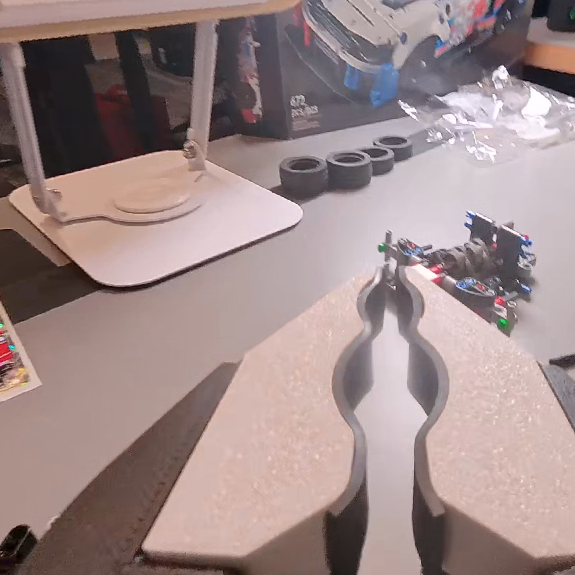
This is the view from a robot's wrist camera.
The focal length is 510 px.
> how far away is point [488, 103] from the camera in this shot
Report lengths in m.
0.611
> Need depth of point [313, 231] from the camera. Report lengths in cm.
41.9
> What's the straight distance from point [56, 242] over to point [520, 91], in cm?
52.2
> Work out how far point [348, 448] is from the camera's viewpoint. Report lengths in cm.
7.7
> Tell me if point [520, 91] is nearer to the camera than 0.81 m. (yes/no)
Yes
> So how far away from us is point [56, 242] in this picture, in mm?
428
